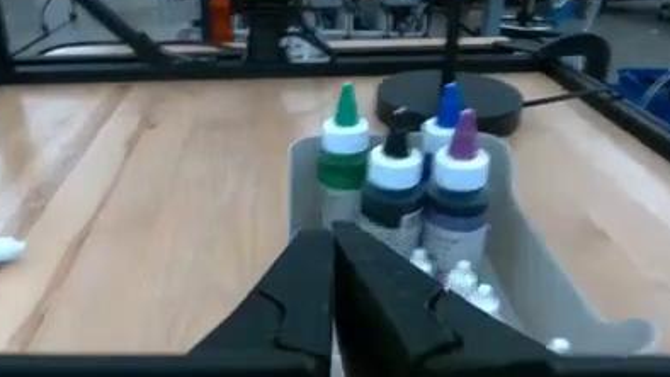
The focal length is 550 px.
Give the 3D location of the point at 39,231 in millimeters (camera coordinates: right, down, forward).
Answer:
(-221, 33, 393)

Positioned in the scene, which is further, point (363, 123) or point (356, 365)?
point (363, 123)

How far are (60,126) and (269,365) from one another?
23.67 inches

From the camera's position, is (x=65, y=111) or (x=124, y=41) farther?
(x=124, y=41)

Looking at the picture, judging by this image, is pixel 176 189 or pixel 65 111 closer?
pixel 176 189

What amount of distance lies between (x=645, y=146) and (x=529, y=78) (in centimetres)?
19.5

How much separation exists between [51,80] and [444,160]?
1.907ft

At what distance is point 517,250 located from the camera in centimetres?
33.0

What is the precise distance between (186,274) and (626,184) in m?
0.363

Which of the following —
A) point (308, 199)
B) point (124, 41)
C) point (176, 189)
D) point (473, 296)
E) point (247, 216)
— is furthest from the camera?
point (124, 41)

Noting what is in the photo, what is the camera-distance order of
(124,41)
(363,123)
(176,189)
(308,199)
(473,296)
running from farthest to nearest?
(124,41), (176,189), (308,199), (363,123), (473,296)

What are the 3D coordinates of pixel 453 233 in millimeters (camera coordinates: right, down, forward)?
(62, 23, 305)

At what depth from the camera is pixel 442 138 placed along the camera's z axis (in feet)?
1.055

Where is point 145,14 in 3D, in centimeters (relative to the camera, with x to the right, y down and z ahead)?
(-126.5, -116.0, 347.1)

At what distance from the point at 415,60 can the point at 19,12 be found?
11.661 ft

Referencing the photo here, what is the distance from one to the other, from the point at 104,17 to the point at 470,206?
54.0 centimetres

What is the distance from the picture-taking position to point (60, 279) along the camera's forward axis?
1.146 ft

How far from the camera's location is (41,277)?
350 mm

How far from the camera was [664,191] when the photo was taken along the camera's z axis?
1.541 ft

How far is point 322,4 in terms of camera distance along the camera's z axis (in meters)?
2.071

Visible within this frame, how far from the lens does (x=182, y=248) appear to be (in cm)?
38.4

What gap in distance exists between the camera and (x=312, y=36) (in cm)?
71.2

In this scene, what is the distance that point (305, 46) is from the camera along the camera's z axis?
725mm
